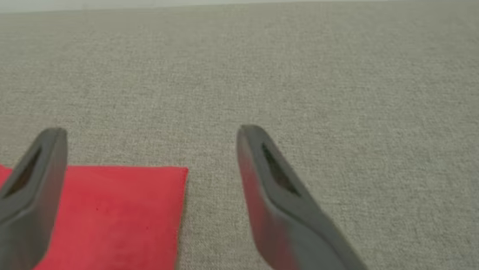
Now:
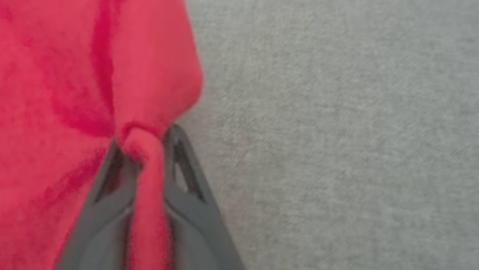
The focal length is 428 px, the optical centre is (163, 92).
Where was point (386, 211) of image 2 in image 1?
[391, 131]
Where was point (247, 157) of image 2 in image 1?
[304, 115]
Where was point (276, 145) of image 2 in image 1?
[320, 108]
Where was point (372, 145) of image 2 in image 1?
[377, 103]
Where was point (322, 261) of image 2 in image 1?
[358, 155]
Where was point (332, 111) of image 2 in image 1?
[350, 90]
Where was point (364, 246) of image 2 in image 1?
[381, 147]
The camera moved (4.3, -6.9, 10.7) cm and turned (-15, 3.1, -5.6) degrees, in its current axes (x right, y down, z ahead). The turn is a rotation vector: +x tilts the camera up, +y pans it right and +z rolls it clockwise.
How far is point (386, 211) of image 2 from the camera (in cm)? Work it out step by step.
Match in image 1: (391, 131)
Lens distortion: small
Without the rotation = (391, 131) rotated by (15, -3.1, 5.6) degrees = (364, 39)
Parallax in y = 39 - 211 = -172 px
Pixels from centre = 39 - 92 = -53 px
Depth = (focal length * move down - pixels from centre * move ahead) / parallax = (428 * (-6.9) - (-53) * 10.7) / (-172) = (-2953.2 - (-567.1)) / (-172) = -2386.1 / (-172) = 13.9 cm
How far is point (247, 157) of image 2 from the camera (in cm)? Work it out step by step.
Match in image 1: (304, 115)
Lens distortion: small
Without the rotation = (304, 115) rotated by (15, -3.1, 5.6) degrees = (283, 15)
Parallax in y = 15 - 157 = -142 px
Pixels from centre = 15 - 92 = -77 px
Depth = (focal length * move down - pixels from centre * move ahead) / parallax = (428 * (-6.9) - (-77) * 10.7) / (-142) = (-2953.2 - (-823.9)) / (-142) = -2129.3 / (-142) = 15.0 cm
